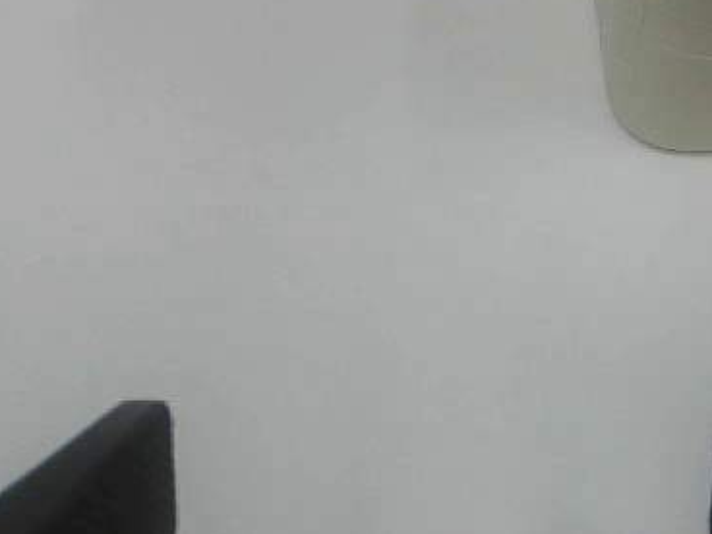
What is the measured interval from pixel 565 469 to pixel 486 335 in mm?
57

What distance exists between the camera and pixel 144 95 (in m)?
0.435

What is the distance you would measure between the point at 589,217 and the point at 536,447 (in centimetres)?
9.9

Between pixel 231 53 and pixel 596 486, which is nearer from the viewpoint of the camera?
pixel 596 486

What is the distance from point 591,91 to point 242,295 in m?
0.174

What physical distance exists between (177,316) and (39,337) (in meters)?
0.051

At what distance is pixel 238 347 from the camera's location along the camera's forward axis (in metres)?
0.369

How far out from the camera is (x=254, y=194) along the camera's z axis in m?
0.403

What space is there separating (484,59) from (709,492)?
209 mm

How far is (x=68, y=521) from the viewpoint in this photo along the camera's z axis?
0.304ft

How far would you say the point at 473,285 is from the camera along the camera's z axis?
37.2 cm

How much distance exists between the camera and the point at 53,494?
0.096m

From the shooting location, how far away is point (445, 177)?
0.399 metres

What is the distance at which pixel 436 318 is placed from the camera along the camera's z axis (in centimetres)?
36.7

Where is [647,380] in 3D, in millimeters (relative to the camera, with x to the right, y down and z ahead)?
(105, 41, 345)

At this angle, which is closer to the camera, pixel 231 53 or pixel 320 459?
pixel 320 459

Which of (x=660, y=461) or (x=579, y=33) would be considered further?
(x=579, y=33)

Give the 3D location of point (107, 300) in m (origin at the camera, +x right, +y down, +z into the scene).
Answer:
(-0.095, 0.013, 0.385)

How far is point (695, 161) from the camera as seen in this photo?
39.1 cm

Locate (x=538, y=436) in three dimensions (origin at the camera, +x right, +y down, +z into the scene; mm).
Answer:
(64, 60, 340)
